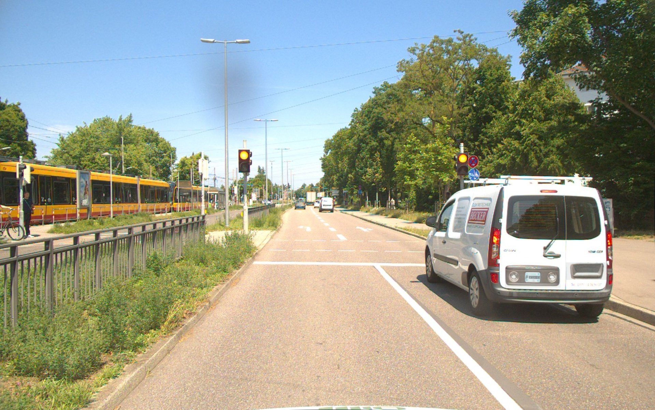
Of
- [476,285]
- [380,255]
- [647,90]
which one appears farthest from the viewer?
[647,90]

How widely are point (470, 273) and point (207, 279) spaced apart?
431 cm

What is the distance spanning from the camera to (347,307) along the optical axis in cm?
803

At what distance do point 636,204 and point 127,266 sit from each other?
20148mm

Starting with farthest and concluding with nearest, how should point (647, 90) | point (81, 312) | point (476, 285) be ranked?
point (647, 90), point (476, 285), point (81, 312)

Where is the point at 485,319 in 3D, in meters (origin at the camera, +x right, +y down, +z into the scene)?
(2.01, 1.48, 7.24)

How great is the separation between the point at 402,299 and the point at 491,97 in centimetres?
4304

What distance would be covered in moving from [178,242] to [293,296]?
4431mm

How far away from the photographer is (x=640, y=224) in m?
21.9

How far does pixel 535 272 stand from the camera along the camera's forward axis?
23.1ft

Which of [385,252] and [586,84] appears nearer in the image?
[385,252]

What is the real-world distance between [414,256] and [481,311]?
26.4ft

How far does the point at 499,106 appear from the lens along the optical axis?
1925 inches

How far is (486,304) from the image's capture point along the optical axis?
7358 millimetres

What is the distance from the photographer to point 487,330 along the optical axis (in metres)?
6.73

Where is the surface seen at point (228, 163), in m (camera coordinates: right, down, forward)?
(-5.02, -1.74, 26.40)

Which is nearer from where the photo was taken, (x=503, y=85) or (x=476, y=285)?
(x=476, y=285)

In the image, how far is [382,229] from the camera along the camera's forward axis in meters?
29.0

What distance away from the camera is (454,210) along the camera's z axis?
9.07 meters

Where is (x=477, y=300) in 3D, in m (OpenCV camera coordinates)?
(2.01, 1.30, 7.62)

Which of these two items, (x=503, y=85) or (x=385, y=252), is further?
(x=503, y=85)

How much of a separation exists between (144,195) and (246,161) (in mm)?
33942

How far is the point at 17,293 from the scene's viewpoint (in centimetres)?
516
